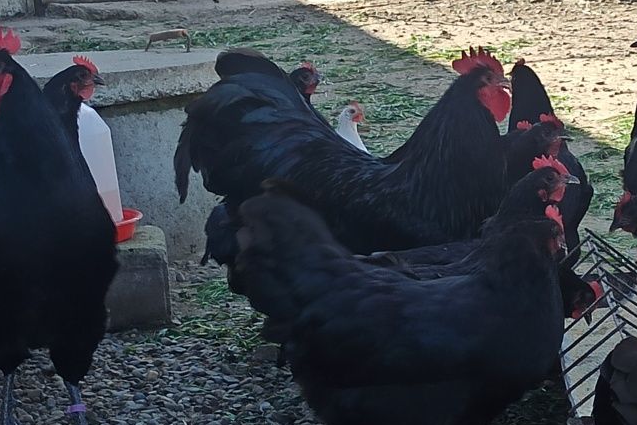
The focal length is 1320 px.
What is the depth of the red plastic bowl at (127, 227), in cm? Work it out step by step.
Edges: (134, 208), (118, 243)
Real size ≈ 17.5 cm
Size in pixels = √((134 - 118)² + (243 - 208)²) = 38 px
Depth = focal length × real size / size in pixels = 1320 × 17.5 / 38 = 607.9 cm
